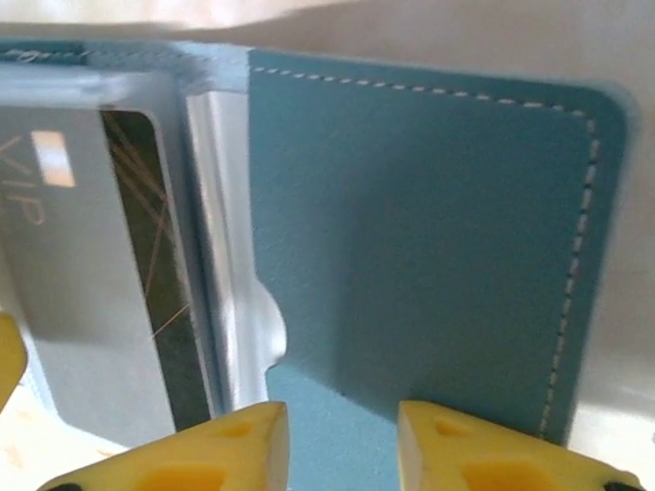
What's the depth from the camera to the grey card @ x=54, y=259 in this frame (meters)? 0.121 meters
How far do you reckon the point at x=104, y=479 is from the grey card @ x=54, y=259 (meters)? 0.068 meters
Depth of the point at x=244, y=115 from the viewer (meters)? 0.095 meters
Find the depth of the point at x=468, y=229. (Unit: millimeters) 77 millimeters
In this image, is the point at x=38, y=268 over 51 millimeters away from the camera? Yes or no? yes
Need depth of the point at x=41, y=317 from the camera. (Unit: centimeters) 13.3 centimeters
